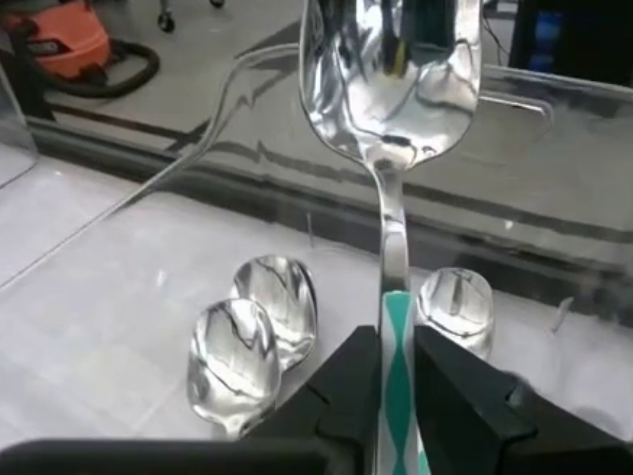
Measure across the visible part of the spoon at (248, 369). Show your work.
Real size: about 3.6 cm
Edge pixels: (189, 369), (280, 369)
Size in pixels = 280 - 189 = 91 px
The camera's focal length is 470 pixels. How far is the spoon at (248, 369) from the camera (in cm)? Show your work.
Depth = focal length * real size / size in pixels = 470 * 3.6 / 91 = 18.6 cm
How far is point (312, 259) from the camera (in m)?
0.258
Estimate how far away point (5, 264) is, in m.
0.273
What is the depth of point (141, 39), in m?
2.994
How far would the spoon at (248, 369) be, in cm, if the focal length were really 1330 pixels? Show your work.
Depth = focal length * real size / size in pixels = 1330 * 3.6 / 91 = 52.6 cm
